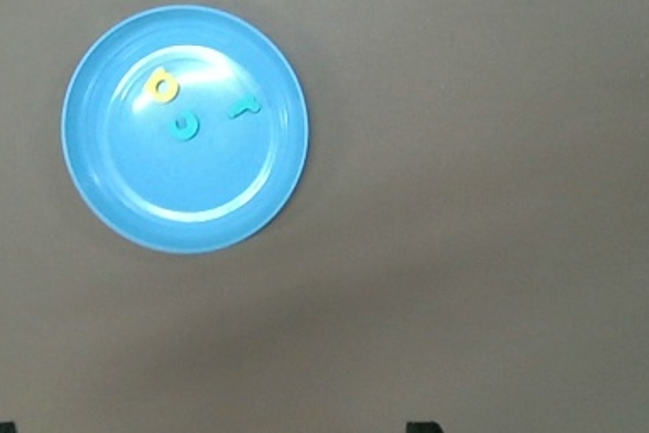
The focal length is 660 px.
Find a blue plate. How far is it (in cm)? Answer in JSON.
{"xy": [185, 112], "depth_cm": 53.9}
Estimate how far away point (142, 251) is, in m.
0.561
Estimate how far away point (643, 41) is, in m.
0.540
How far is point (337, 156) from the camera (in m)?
0.551
